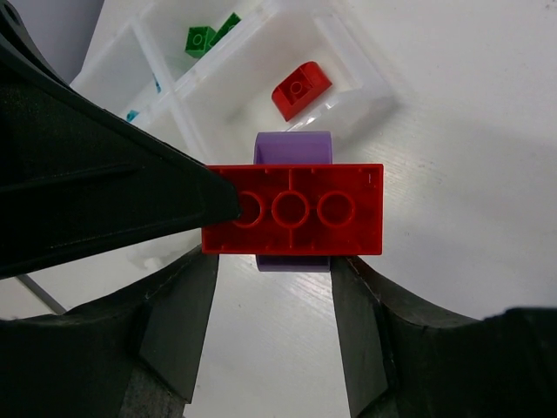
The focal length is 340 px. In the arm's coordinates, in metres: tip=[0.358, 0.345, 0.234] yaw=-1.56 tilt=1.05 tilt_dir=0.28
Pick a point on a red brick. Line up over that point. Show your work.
Red brick: at (299, 90)
Going straight down, the gripper lands at: (273, 249)
Offset right in the picture ~ -0.062 m, ignoring height (the point only appears right of the landing spot because of the viewpoint)
Offset up in the picture ~ 0.163 m
Picture right, in the arm's axes = (cos(yaw), sin(yaw)) = (cos(-1.56), sin(-1.56)) = (0.011, -1.000)
Picture up, in the arm's axes = (-sin(yaw), cos(yaw)) = (1.000, 0.011)
Move = offset right * picture right + offset up * picture up = -0.062 * (0.011, -1.000) + 0.163 * (1.000, 0.011) = (0.162, 0.064) m
Goal = tip + move = (0.358, 0.345) + (0.162, 0.064) = (0.520, 0.409) m
Length of the move = sqrt(0.162**2 + 0.064**2) = 0.174 m
Lined up before the move (within 0.02 m)? 0.174 >= 0.02, so no
